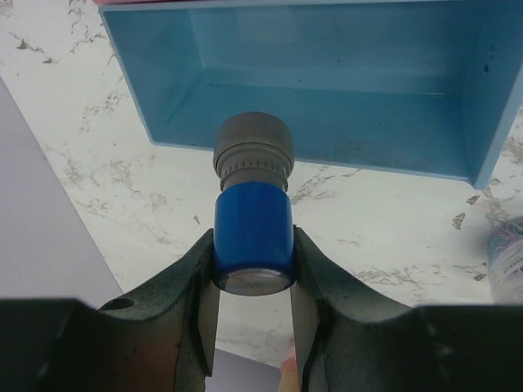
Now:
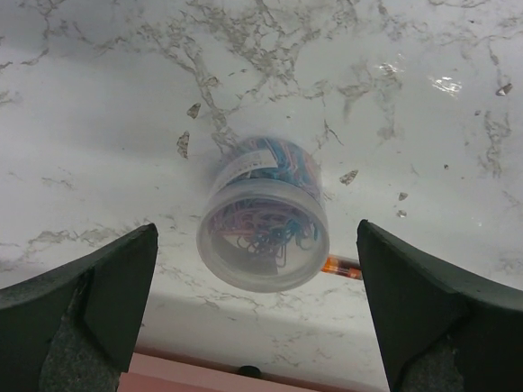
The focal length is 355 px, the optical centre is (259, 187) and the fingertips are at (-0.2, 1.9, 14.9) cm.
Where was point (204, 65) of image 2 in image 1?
[488, 172]
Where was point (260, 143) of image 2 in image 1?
out of view
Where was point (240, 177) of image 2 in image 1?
out of view
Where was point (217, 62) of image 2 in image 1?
[500, 170]
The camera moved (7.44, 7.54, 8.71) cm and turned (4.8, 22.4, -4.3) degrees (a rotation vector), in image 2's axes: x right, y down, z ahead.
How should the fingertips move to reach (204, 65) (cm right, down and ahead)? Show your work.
Same point in image 1: (488, 172)
Lens distortion: small
Without the rotation = (488, 172) rotated by (-4.8, -22.4, 4.3) degrees = (324, 212)
Shift in y = 212 - 65 = 147 px
Pixels from centre = 212 - 187 = 25 px
Depth = (focal length · move down - pixels from centre · move ahead) / shift = (355 · 7.54 - 25 · 8.71) / 147 = (2676.7 - 217.75) / 147 = 2458.95 / 147 = 16.7 cm
Right of the camera = (x - centre x) · depth / focal length = (204 - 259) · 16.7 / 355 = -2.6 cm
Down from the camera = (y - centre y) · depth / focal length = (65 - 187) · 16.7 / 355 = -5.7 cm
Offset = (right, down, depth) - fingertips = (-2.6, -5.7, 16.7) - (-0.2, 1.9, 14.9) = (-2.4, -7.6, 1.8) cm
Would the fingertips close on that exact spot? no
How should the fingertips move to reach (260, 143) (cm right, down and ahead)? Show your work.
Same point in image 1: out of view, so can't triangulate
Estimated depth ≈ 18.0 cm
Right of the camera = (x - centre x) · depth / focal length = (260 - 259) · 18.0 / 355 = 0.1 cm
Down from the camera = (y - centre y) · depth / focal length = (143 - 187) · 18.0 / 355 = -2.2 cm
Offset = (right, down, depth) - fingertips = (0.1, -2.2, 18.0) - (-0.2, 1.9, 14.9) = (0.3, -4.1, 3.1) cm
Would the fingertips close on that exact spot? no
